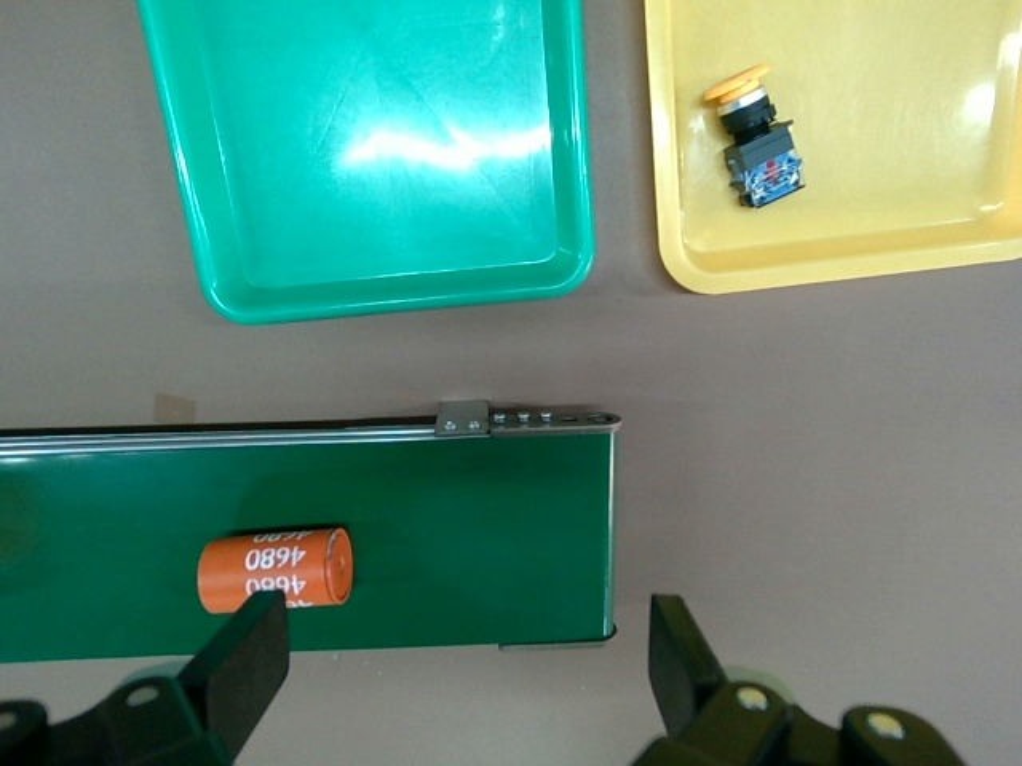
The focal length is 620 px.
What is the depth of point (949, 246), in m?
0.40
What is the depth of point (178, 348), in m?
0.43
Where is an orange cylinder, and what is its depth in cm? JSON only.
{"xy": [307, 565], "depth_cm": 36.5}
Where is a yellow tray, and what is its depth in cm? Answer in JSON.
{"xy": [899, 91], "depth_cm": 39.2}
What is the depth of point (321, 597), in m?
0.37
